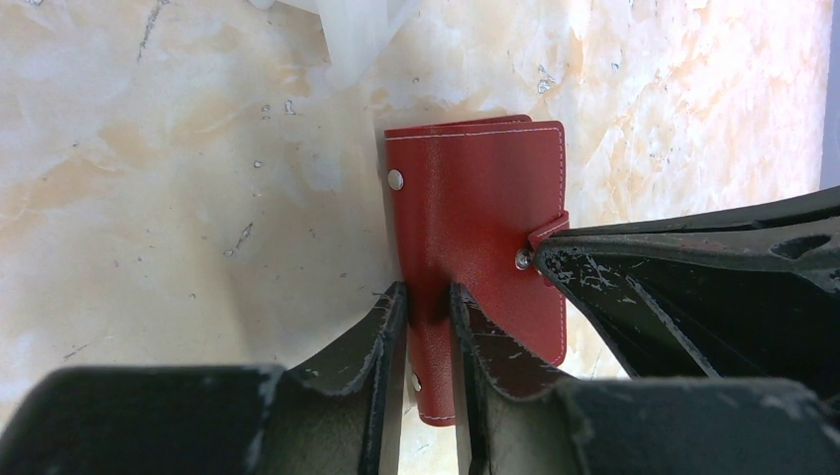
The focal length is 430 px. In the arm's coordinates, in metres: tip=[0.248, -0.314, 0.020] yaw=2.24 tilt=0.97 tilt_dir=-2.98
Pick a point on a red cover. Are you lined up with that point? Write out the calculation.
Red cover: at (482, 167)
Going straight down, the gripper lands at: (427, 293)
Gap right in the picture ≈ 0.014 m
Gap up in the picture ≈ 0.043 m
Picture right, in the arm's axes = (cos(yaw), sin(yaw)) = (cos(2.24), sin(2.24)) = (-0.620, 0.784)
Picture up, in the arm's axes = (-sin(yaw), cos(yaw)) = (-0.784, -0.620)
Move = gap right × picture right + gap up × picture up = 0.014 × (-0.620, 0.784) + 0.043 × (-0.784, -0.620) = (-0.042, -0.016) m
New position = tip + move = (0.248, -0.314) + (-0.042, -0.016) = (0.206, -0.330) m
Distance to move = √((-0.042)² + (-0.016)²) = 0.045 m
Lined up (within 0.02 m)? 0.045 ≥ 0.02, so no
